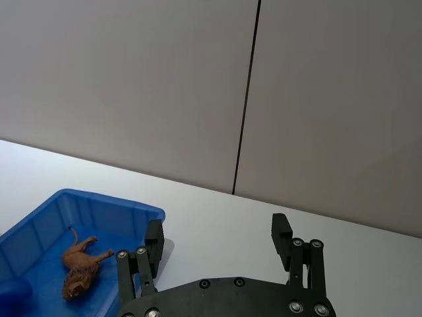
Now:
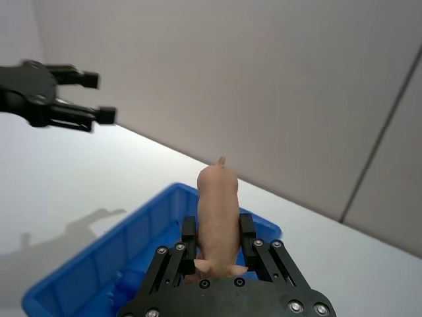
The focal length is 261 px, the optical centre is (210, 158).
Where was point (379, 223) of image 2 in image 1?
[260, 188]
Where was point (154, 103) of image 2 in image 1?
[40, 112]
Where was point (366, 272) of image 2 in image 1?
[250, 230]
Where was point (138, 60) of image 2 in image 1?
[10, 68]
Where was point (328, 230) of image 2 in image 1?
[220, 203]
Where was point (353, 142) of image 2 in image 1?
[225, 123]
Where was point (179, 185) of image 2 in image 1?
[65, 190]
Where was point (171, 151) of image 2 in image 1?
[68, 159]
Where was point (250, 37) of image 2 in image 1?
[118, 37]
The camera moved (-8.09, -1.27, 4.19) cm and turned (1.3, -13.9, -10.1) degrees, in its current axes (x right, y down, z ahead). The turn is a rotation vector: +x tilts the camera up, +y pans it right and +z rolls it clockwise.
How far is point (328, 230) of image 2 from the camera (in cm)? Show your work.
In image 1: (220, 203)
Lens distortion: small
With the camera's turn undone = (220, 203) rotated by (-1.3, 13.9, 10.1) degrees = (276, 218)
Disparity in x = 276 - 328 = -52 px
Pixels from centre = 276 - 210 = 66 px
Depth = (focal length · move right - pixels from centre · move ahead) / disparity = (261 · (-8.09) - 66 · 4.19) / (-52) = (-2111.49 - 276.54) / (-52) = -2388.03 / (-52) = 45.9 cm
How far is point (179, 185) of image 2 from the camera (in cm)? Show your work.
In image 1: (65, 190)
Lens distortion: small
With the camera's turn undone = (65, 190) rotated by (-1.3, 13.9, 10.1) degrees = (135, 174)
Disparity in x = 135 - 179 = -44 px
Pixels from centre = 135 - 210 = -75 px
Depth = (focal length · move right - pixels from centre · move ahead) / disparity = (261 · (-8.09) - (-75) · 4.19) / (-44) = (-2111.49 - (-314.25)) / (-44) = -1797.24 / (-44) = 40.8 cm
